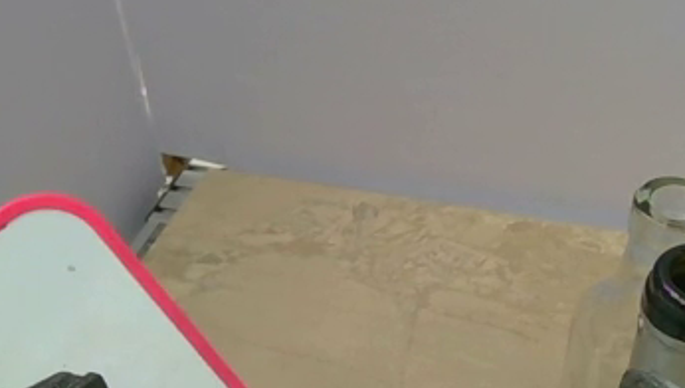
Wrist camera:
How far is the spot at pixel x=272, y=111 from me, looking through this camera (cm)? A rough figure will do. Say it as you would aloud. Answer: Seventy-one centimetres
Work out how far the spot at pixel x=420, y=200 is from the camera's viewpoint. Answer in cm. A rough figure will do. Say it as you would aloud. Answer: Seventy centimetres
What's the distance between the spot at pixel x=262, y=135 and the spot at pixel x=272, y=111 (cm)? A rough figure will do. Say it as you would aloud. Answer: Three centimetres
which is nearer, the spot at pixel x=515, y=12 or the spot at pixel x=262, y=135 Answer: The spot at pixel x=515, y=12
Report the depth value at the spot at pixel x=436, y=216. Answer in cm. A rough figure will do. Say it as you would aloud. Answer: Sixty-eight centimetres
i need the depth for the spot at pixel x=436, y=16
Answer in cm. A rough figure will do. Say it as you would aloud. Answer: Sixty centimetres
Need depth of the spot at pixel x=533, y=139 from the camera. Answer in cm. A rough figure will do. Say it as you would aloud. Answer: Sixty-four centimetres
How distant is the spot at pixel x=436, y=216 from the spot at pixel x=436, y=16 (cm)? A rough figure will do. Say it as you would aloud. Answer: Sixteen centimetres
